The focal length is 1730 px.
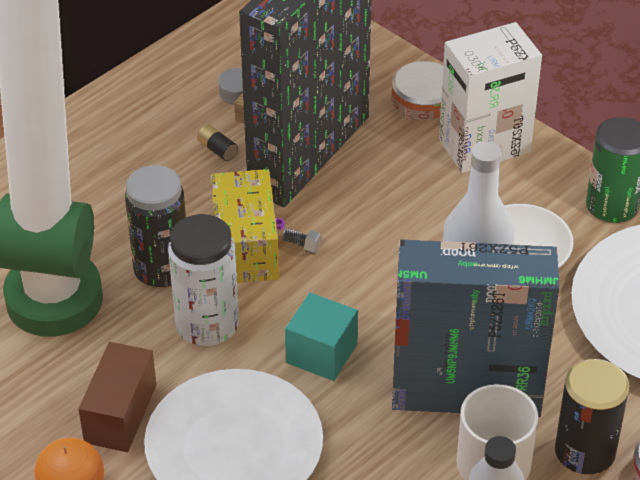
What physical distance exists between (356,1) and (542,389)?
52.9 centimetres

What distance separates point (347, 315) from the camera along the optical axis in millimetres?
1928

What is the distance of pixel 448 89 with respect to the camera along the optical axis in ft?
6.998

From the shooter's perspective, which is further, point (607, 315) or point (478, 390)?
point (607, 315)

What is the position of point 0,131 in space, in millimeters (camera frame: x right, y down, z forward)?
(-597, -203, 3225)

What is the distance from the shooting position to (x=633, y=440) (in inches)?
74.11

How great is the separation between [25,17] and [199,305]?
0.382 m

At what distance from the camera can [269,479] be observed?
1840 millimetres

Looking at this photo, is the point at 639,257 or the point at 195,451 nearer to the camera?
the point at 195,451

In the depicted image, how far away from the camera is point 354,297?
2.029 m

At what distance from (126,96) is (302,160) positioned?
29.6 centimetres

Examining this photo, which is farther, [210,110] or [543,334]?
[210,110]

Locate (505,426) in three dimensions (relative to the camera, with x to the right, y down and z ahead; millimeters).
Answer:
(201, 202, 1872)

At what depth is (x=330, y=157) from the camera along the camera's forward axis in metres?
2.190

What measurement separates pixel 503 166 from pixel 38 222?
2.025 feet

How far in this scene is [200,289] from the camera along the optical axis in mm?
1901

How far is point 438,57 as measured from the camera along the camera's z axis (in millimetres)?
3452
